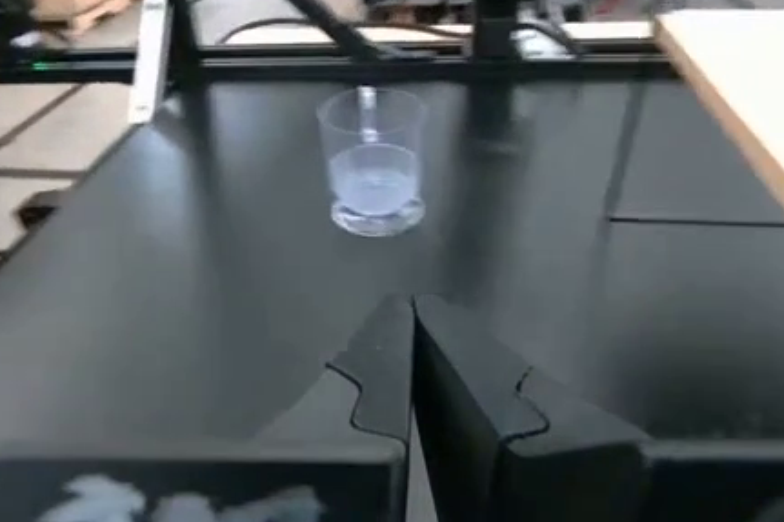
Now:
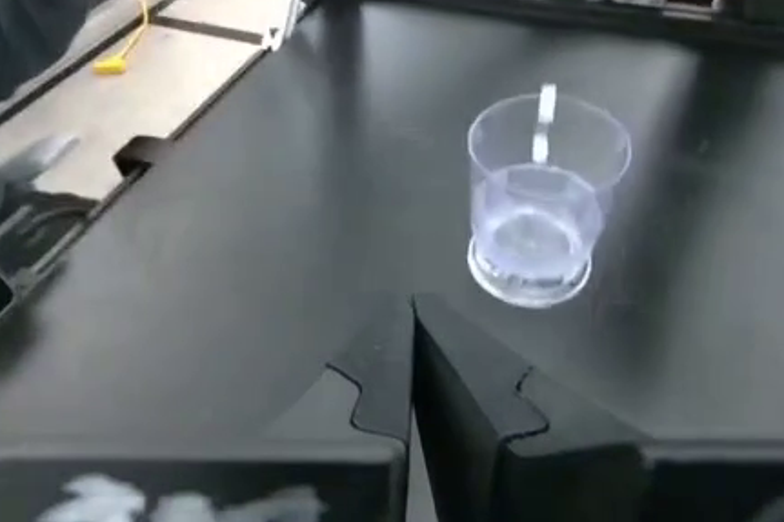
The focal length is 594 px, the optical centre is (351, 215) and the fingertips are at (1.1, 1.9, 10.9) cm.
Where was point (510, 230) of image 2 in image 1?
[361, 189]
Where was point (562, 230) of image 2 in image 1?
[395, 186]
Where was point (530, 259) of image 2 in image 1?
[377, 200]
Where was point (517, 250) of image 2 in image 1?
[367, 195]
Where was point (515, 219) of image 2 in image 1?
[363, 183]
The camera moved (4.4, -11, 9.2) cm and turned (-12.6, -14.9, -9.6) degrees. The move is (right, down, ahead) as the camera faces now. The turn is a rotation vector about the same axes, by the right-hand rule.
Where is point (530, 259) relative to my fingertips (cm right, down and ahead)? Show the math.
Same point in image 1: (377, 200)
Lens distortion: small
With the camera's turn undone = (377, 200) rotated by (12.6, 14.9, 9.6) degrees = (554, 81)
Shift in y = 81 - 259 = -178 px
Pixels from centre = 81 - 215 = -134 px
Depth = (focal length * move down - pixels from centre * move ahead) / shift = (594 * (-11) - (-134) * 9.2) / (-178) = (-6534 - (-1232.8)) / (-178) = -5301.2 / (-178) = 29.8 cm
Right of the camera = (x - centre x) * depth / focal length = (530 - 351) * 29.8 / 594 = 9.0 cm
Down from the camera = (y - centre y) * depth / focal length = (259 - 215) * 29.8 / 594 = 2.2 cm
From the fingertips = (right, down, depth) - fingertips = (9.0, 2.2, 29.8) - (1.1, 1.9, 10.9) = (7.9, 0.3, 18.9) cm
Would closing now pinch that exact spot? no
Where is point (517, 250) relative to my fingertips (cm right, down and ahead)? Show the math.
Same point in image 1: (367, 195)
Lens distortion: small
With the camera's turn undone = (367, 195) rotated by (12.6, 14.9, 9.6) degrees = (544, 74)
Shift in y = 74 - 250 = -176 px
Pixels from centre = 74 - 215 = -141 px
Depth = (focal length * move down - pixels from centre * move ahead) / shift = (594 * (-11) - (-141) * 9.2) / (-176) = (-6534 - (-1297.2)) / (-176) = -5236.8 / (-176) = 29.8 cm
Right of the camera = (x - centre x) * depth / focal length = (517 - 351) * 29.8 / 594 = 8.3 cm
Down from the camera = (y - centre y) * depth / focal length = (250 - 215) * 29.8 / 594 = 1.8 cm
From the fingertips = (right, down, depth) - fingertips = (8.3, 1.8, 29.8) - (1.1, 1.9, 10.9) = (7.2, -0.1, 18.9) cm
Would closing now pinch that exact spot? no
